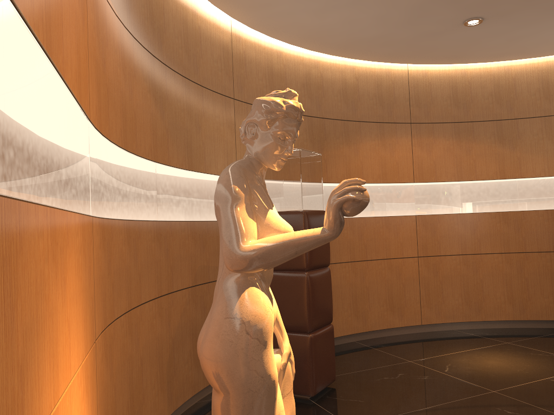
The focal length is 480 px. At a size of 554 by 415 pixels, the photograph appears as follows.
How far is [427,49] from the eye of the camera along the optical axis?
214 inches

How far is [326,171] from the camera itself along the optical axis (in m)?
5.47

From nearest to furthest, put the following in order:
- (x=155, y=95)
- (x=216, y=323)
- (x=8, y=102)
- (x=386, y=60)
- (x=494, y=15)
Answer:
(x=8, y=102)
(x=216, y=323)
(x=155, y=95)
(x=494, y=15)
(x=386, y=60)

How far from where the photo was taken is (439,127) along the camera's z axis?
6.03m

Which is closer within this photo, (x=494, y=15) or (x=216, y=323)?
(x=216, y=323)

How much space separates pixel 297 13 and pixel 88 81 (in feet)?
9.28

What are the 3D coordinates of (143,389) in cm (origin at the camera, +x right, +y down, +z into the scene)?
(-81, 110, 290)

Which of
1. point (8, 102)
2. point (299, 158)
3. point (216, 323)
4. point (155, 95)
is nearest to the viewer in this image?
point (8, 102)

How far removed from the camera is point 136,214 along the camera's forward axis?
2924 millimetres

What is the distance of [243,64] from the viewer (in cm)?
468

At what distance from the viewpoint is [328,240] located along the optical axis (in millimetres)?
1370

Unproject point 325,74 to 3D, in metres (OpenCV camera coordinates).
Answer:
(0.57, -1.54, 5.55)

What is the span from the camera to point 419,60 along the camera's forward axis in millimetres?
5796

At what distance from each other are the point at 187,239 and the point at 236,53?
1964mm

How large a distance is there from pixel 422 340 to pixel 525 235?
1.87 m

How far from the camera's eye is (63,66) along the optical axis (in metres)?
1.48

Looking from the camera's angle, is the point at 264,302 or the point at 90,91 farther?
the point at 90,91

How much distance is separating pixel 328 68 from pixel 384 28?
0.94 metres

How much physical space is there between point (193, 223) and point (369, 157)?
8.99ft

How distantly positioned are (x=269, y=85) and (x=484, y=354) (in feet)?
11.5

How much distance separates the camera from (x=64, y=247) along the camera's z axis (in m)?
1.40

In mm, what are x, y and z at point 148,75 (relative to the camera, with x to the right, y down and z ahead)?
(-864, -886, 3228)

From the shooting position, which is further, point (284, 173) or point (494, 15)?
point (494, 15)
